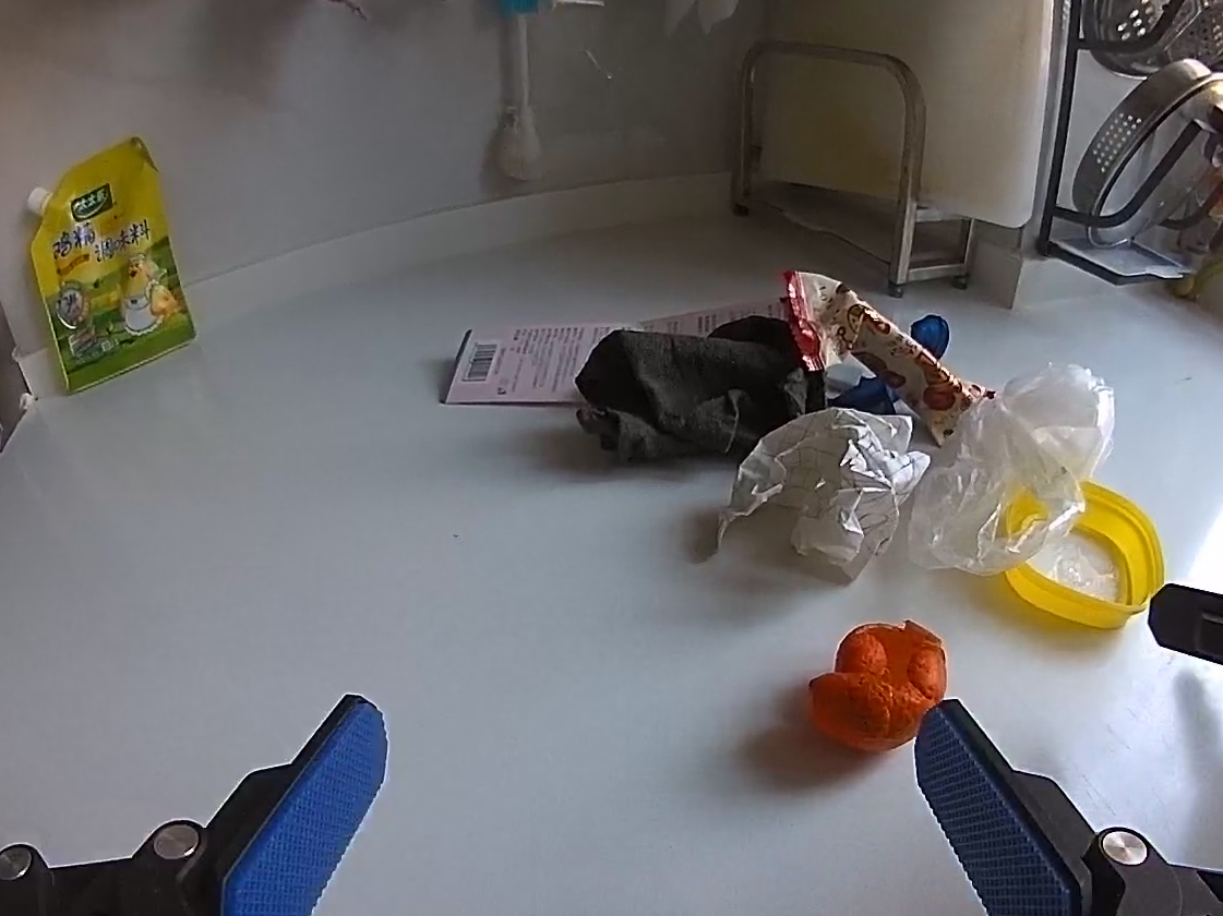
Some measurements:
Getting the dark cloth at [660, 394] to the yellow pouch means moving it which way on screen, right or left?

left

Would a 90 mm gap between the fingers be too small for the dark cloth at [660, 394]? True or false?

False

